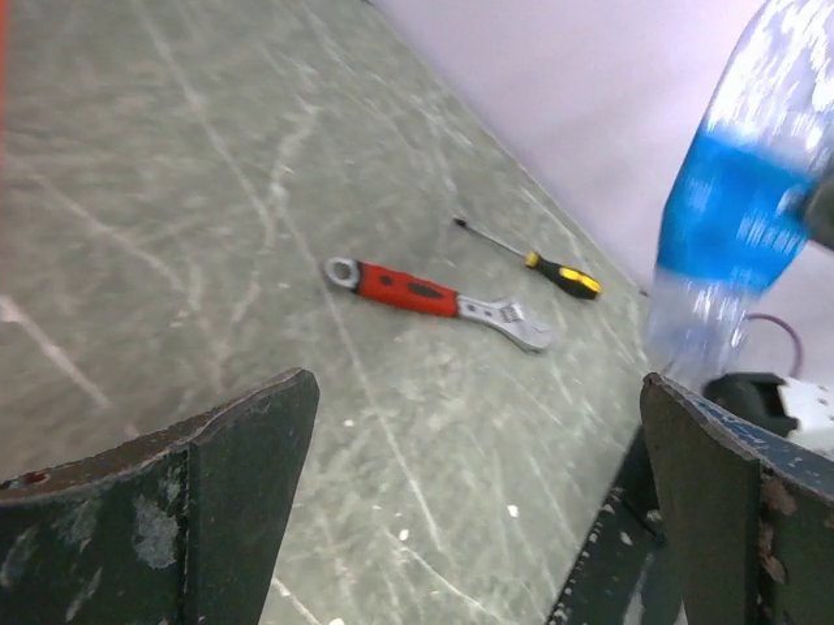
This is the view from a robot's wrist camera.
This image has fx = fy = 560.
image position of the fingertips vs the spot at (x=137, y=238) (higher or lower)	lower
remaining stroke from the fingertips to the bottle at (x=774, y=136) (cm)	12.0
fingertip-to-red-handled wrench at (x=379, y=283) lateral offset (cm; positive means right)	-10.6
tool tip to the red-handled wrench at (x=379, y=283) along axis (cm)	26.9
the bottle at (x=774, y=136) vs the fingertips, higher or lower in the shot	higher
